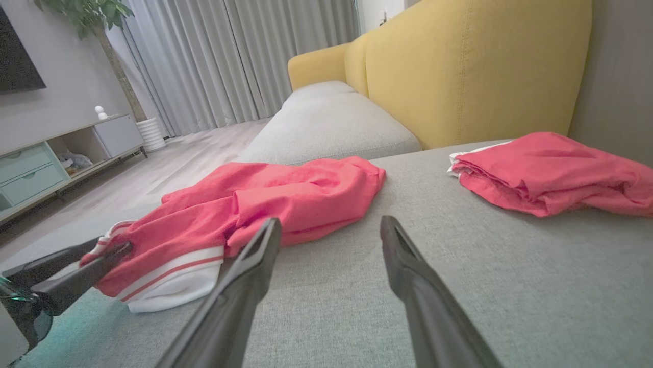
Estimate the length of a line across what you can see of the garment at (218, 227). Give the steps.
True size: about 33.0 cm
Edge pixels: (97, 287), (360, 158)
Size in pixels = sqrt((360 - 97)^2 + (287 - 158)^2) = 293 px
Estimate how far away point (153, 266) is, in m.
0.24
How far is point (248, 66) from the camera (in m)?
3.37
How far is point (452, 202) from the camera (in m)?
0.30
